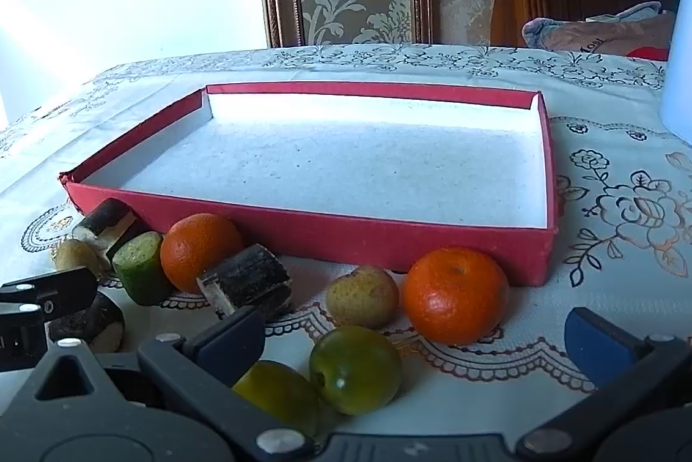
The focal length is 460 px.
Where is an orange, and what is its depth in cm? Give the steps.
Pixel: (453, 293)
Edges: (401, 296), (508, 296)
Apparent span = 508 - 401 = 107 px
Actual span: about 4.4 cm
Depth = focal length * actual span / apparent span = 460 * 4.4 / 107 = 18.9 cm
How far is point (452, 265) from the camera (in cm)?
18.6
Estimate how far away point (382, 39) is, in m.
1.051
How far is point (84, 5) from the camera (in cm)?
70.6
